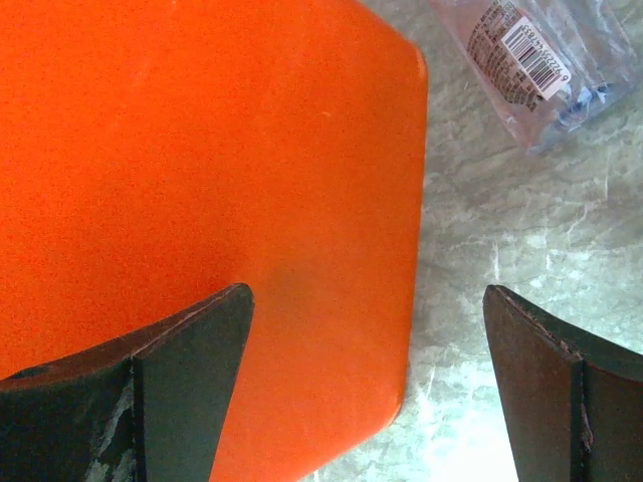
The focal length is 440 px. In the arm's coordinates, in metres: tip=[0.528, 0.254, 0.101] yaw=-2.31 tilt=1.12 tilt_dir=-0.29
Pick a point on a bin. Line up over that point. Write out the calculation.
Bin: at (152, 151)
Going straight down, the gripper lands at: (488, 287)
Offset right in the picture ≈ -0.033 m
Offset up in the picture ≈ 0.044 m
Picture right, in the arm's axes = (cos(yaw), sin(yaw)) = (cos(-2.31), sin(-2.31)) = (-0.674, -0.739)
Picture up, in the arm's axes = (-sin(yaw), cos(yaw)) = (0.739, -0.674)
Move = offset right × picture right + offset up × picture up = -0.033 × (-0.674, -0.739) + 0.044 × (0.739, -0.674) = (0.055, -0.005) m
New position = tip + move = (0.528, 0.254) + (0.055, -0.005) = (0.583, 0.249) m
Distance to move = √(0.055² + (-0.005)²) = 0.055 m
Already lined up (within 0.02 m)? 0.055 ≥ 0.02, so no
